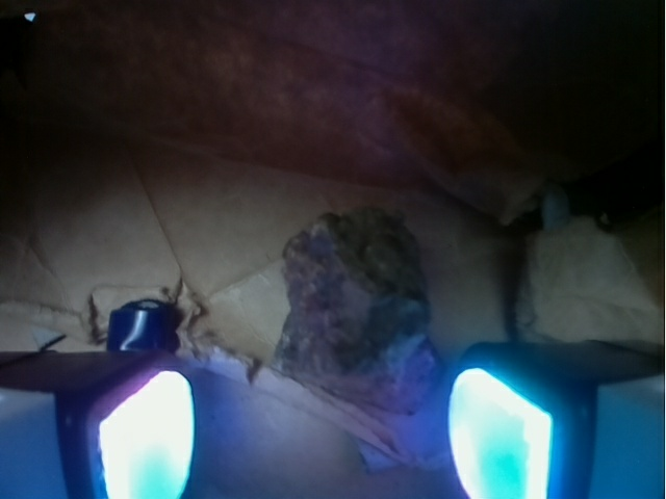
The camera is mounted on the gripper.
Taking depth into account, pixel column 402, row 379 and pixel column 227, row 33 are 3.4 in apart.
Pixel column 502, row 233 appears at a camera distance of 3.1 in.
The vector from pixel column 502, row 233 to pixel column 311, row 176 has a length of 1.9 in.
From the lens, pixel column 120, row 33 is about 3.1 in away.
Seen from the camera, pixel column 311, row 176 lies at a depth of 3.4 in.
